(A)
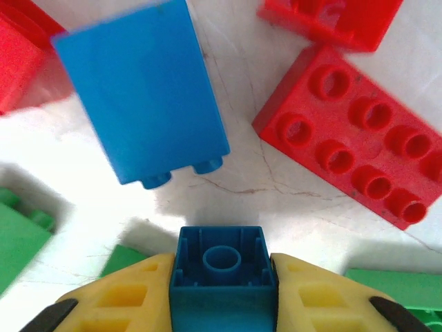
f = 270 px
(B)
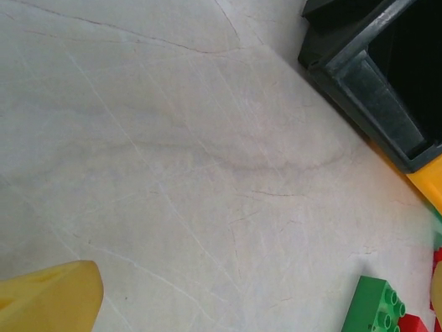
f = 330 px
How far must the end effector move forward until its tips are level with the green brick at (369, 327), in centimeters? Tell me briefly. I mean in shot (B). Estimated 6.7 cm.
